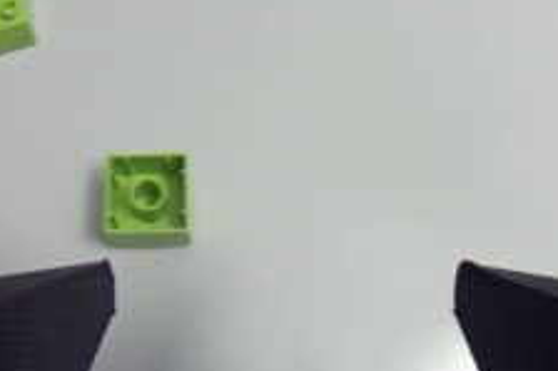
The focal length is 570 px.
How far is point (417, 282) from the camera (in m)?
0.222
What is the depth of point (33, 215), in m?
0.214
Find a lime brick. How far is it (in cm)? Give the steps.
Location: (148, 197)
Edge pixels: (103, 199), (185, 199)
Span in the image = 185 − 103 = 82 px
Physical span ≈ 3.2 cm
Depth = focal length × physical span ÷ span in the image = 570 × 3.2 ÷ 82 = 22.2 cm
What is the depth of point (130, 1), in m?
0.267
